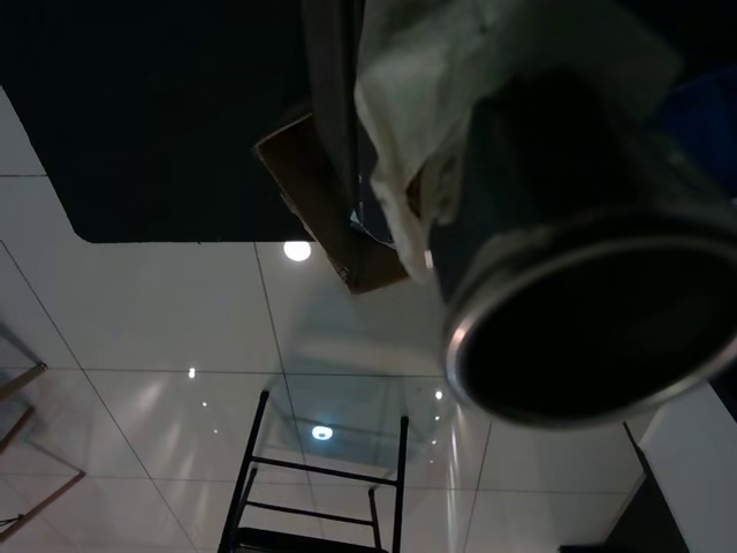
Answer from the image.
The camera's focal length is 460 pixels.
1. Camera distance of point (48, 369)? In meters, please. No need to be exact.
roughly 1.09 m
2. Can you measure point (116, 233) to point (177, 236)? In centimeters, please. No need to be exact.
roughly 12 cm
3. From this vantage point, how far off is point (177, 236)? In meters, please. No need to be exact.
roughly 0.83 m
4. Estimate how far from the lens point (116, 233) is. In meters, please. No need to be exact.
roughly 0.84 m
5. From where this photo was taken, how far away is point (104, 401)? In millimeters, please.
roughly 1142 mm
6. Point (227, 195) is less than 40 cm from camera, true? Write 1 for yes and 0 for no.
0
